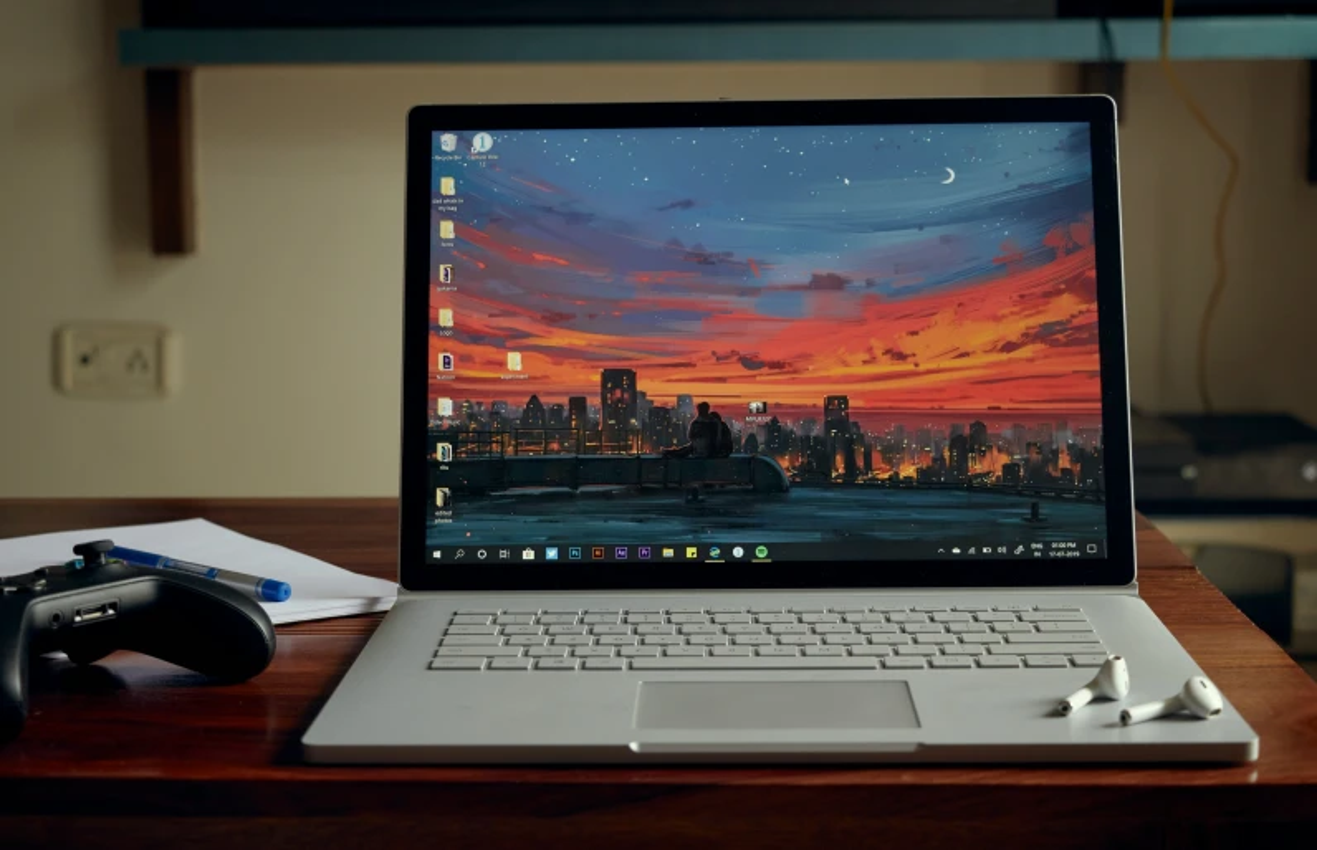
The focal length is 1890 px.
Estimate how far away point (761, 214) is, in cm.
89.1
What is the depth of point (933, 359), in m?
0.882
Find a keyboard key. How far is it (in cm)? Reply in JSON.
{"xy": [753, 662], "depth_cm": 78.5}
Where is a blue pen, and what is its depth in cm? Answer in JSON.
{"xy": [209, 573], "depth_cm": 91.4}
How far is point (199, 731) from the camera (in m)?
0.746
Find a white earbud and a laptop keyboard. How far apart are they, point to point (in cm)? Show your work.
White earbud: pixel (1182, 701), depth ≈ 72.8 cm
Laptop keyboard: pixel (768, 640), depth ≈ 80.5 cm
Difference in the image plane ≈ 15.5 cm
Depth difference = 80.5 − 72.8 = 7.7 cm
Straight-line distance = √(difference in the image plane² + depth difference²) = √(15.5² + 7.7²) = 17.3 cm
